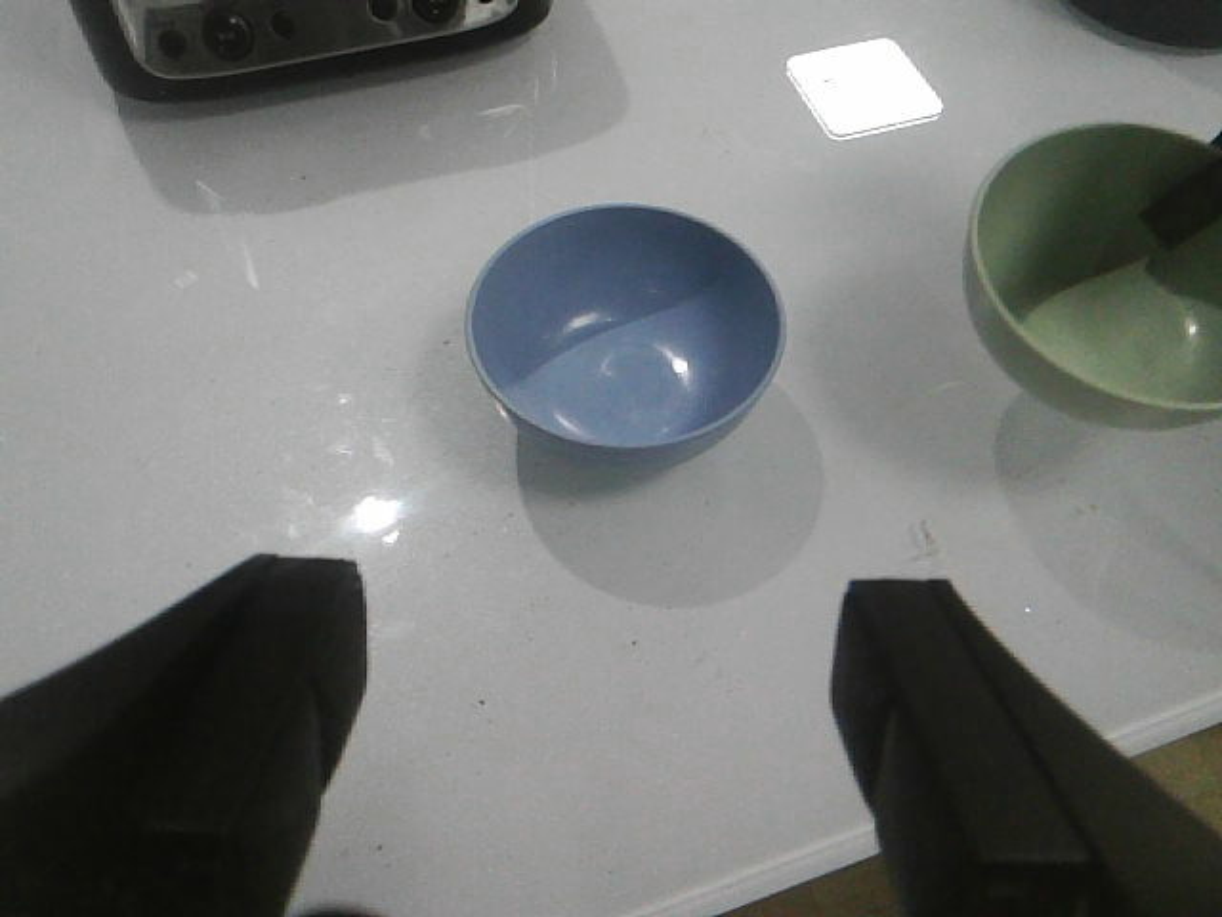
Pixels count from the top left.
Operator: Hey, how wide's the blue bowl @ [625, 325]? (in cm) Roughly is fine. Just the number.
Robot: 13
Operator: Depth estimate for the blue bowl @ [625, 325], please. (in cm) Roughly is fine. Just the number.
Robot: 46
